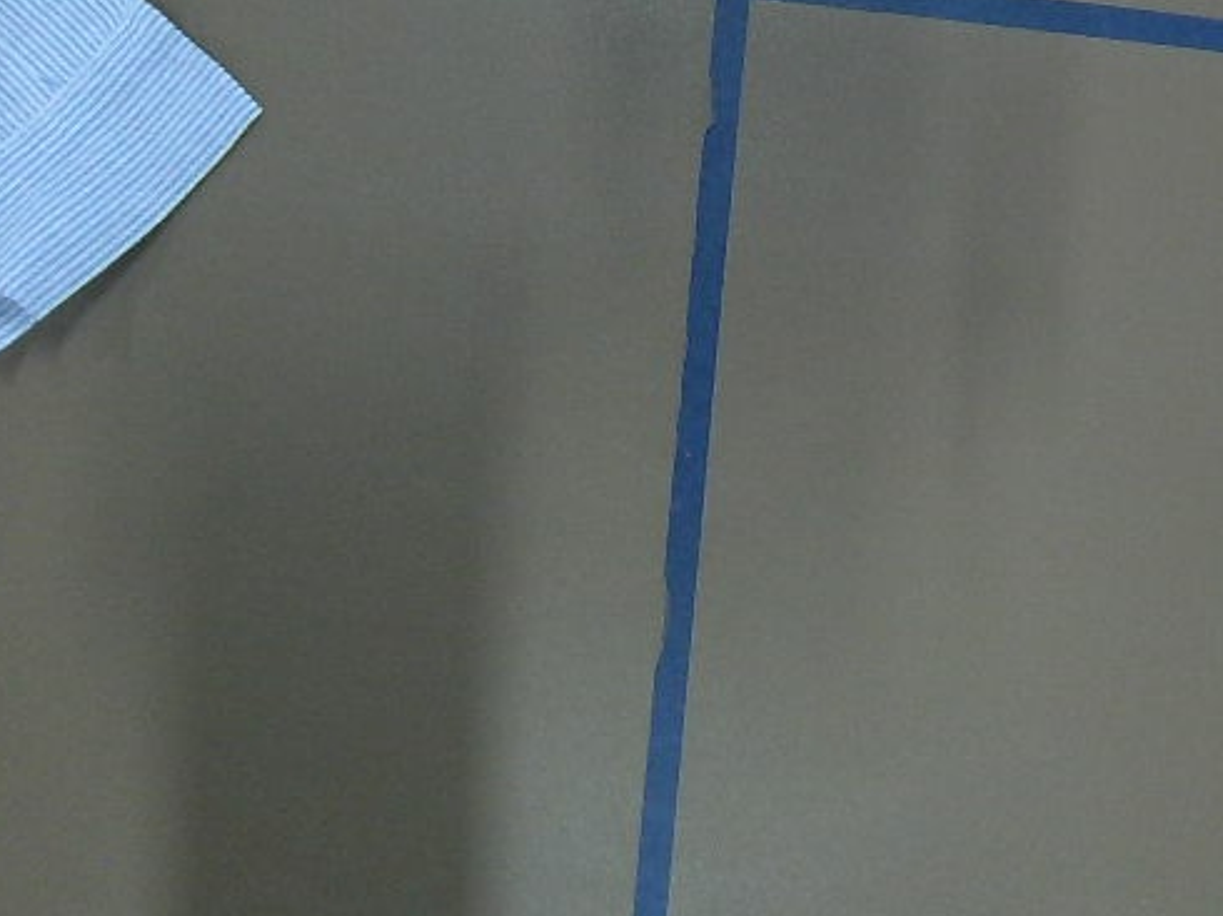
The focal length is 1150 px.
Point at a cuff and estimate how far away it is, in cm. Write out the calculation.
Pixel: (148, 118)
Opposite edges: (25, 127), (133, 244)
Size in pixels = √((133 - 25)² + (244 - 127)²) = 159 px
True size ≈ 4.4 cm
Depth = focal length × true size / size in pixels = 1150 × 4.4 / 159 = 31.8 cm
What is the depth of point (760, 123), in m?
0.342
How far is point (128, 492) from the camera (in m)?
0.328
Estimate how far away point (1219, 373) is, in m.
0.354
